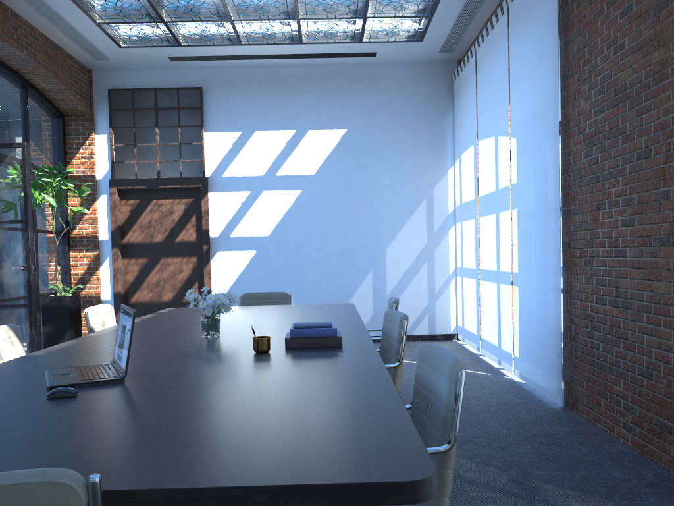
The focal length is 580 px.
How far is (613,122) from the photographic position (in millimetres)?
3860

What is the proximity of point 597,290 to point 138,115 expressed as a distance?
6674 mm

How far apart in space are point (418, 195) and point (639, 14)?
16.3 ft

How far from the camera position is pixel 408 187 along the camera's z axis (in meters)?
8.41

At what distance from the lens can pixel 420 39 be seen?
7473 millimetres

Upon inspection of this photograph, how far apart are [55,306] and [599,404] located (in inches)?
230

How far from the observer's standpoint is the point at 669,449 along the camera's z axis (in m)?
3.30

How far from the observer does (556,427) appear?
422 centimetres

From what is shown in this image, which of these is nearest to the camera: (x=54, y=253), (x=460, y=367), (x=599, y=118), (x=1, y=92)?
(x=460, y=367)

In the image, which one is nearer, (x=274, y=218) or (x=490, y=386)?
(x=490, y=386)

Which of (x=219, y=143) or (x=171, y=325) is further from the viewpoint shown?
(x=219, y=143)

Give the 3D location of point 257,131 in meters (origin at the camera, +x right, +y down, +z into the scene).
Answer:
(-1.14, -2.07, 8.35)

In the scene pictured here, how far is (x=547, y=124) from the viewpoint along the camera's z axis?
189 inches

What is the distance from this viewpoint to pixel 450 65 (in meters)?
8.36

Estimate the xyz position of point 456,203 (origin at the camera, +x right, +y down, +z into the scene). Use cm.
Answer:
(170, -103, 829)

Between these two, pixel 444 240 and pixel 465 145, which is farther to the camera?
pixel 444 240

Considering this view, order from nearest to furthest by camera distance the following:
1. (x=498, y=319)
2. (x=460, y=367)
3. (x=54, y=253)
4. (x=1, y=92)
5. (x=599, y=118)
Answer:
(x=460, y=367) → (x=599, y=118) → (x=498, y=319) → (x=1, y=92) → (x=54, y=253)

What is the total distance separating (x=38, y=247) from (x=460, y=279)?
5.66 meters

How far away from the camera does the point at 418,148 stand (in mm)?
8386

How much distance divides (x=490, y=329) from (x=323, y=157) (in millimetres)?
3468

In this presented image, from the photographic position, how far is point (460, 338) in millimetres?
8256

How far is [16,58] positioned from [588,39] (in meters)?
6.03

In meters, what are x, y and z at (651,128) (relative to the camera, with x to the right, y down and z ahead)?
(1.84, -0.86, 3.40)
